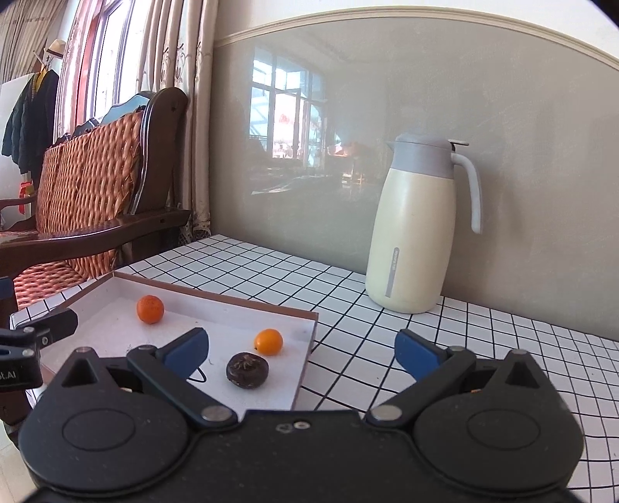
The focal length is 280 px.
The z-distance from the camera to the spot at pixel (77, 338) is 11.9 in.
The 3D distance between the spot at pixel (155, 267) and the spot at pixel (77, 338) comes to 10.2 in.
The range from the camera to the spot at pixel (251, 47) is 23.2 in.
